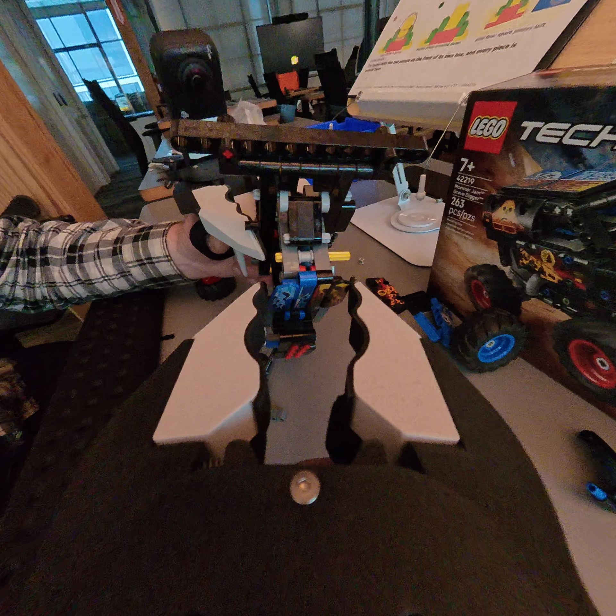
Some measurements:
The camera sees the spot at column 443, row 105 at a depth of 262 millimeters.
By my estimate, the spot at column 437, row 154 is 1992 millimeters from the camera.
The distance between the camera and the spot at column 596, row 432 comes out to 184 millimeters.
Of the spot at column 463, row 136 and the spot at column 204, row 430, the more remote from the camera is the spot at column 463, row 136.
